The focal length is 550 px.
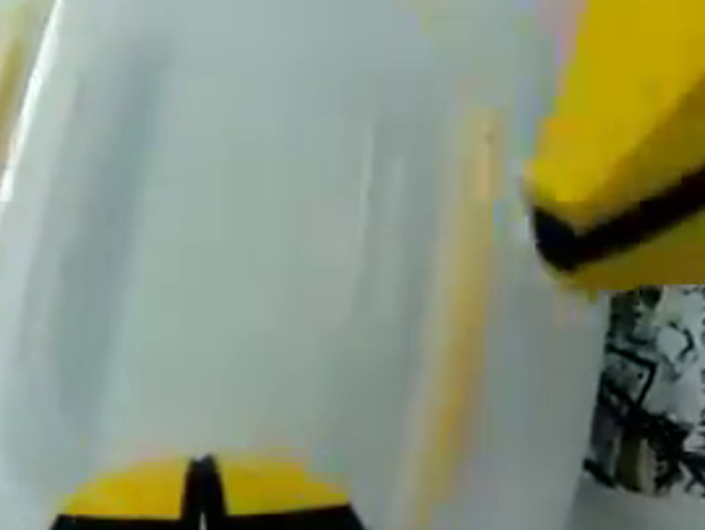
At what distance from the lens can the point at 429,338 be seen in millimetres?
223

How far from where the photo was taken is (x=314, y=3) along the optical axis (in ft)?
0.71

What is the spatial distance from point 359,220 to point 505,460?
128 mm

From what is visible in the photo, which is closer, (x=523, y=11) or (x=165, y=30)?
(x=165, y=30)

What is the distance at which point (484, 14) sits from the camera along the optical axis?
0.25 metres

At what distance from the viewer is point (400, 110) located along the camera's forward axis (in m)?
0.23

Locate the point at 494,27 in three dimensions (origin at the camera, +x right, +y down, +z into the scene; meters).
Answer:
(0.077, -0.112, 0.250)

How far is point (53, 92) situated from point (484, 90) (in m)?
0.19

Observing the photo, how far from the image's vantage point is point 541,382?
243mm

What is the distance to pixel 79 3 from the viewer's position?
0.18m

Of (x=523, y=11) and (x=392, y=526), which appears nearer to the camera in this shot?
(x=392, y=526)

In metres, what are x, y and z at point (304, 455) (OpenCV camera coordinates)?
(-0.015, 0.073, 0.203)

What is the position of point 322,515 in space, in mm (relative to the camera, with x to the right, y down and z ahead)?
(-3, 40, 83)

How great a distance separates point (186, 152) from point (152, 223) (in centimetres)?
3.0

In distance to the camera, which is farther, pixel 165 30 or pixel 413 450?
pixel 413 450

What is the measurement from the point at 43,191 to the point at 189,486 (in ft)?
0.45

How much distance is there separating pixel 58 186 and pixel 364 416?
0.478 ft

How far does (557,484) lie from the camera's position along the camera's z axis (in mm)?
246

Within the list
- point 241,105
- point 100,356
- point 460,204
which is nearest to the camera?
point 100,356

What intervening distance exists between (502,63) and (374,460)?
0.19m

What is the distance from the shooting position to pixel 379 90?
224mm

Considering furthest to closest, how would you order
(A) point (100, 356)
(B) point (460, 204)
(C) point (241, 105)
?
(B) point (460, 204)
(C) point (241, 105)
(A) point (100, 356)

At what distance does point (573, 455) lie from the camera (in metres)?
0.25
